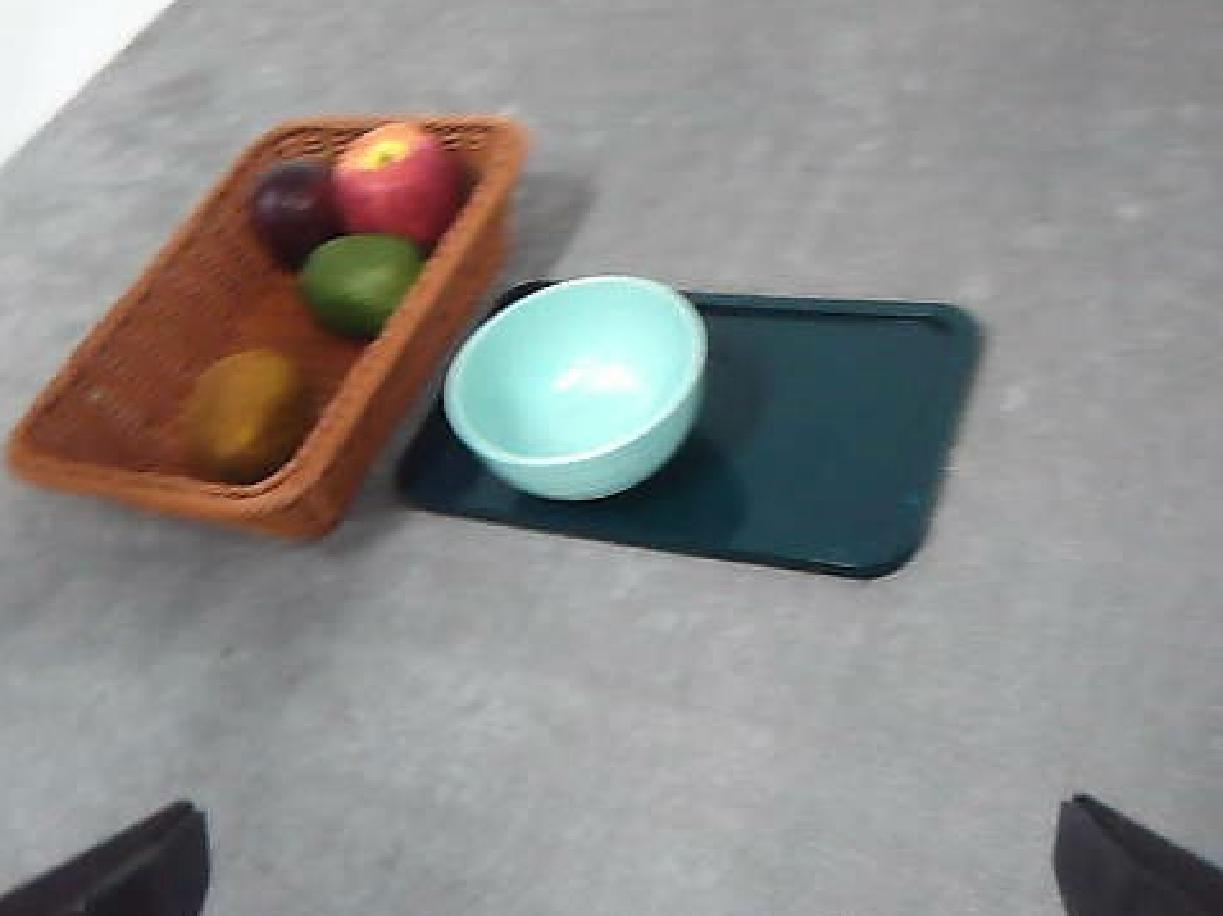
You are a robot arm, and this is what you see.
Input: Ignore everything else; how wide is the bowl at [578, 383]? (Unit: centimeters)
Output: 12.3cm
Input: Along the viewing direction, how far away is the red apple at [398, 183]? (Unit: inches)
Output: 24.9in
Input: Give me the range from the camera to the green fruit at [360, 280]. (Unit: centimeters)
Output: 61.6cm
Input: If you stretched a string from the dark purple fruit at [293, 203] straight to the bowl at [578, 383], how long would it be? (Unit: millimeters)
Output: 215mm
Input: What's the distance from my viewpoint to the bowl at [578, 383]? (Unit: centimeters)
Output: 58.2cm
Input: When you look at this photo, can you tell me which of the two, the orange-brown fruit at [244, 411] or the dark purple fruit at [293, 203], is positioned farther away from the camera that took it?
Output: the dark purple fruit
